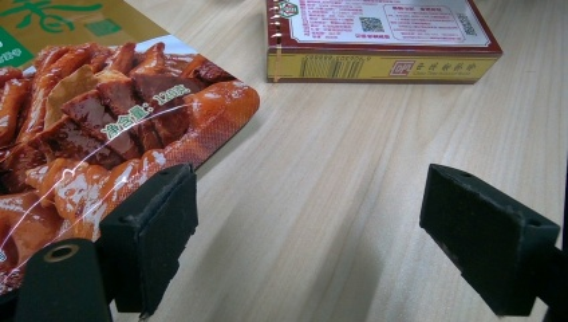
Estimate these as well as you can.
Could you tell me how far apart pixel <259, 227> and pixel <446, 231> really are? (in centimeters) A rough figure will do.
7

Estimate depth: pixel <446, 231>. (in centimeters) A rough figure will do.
8

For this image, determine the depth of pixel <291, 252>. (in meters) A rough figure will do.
0.12

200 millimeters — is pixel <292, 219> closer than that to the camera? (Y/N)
Y.

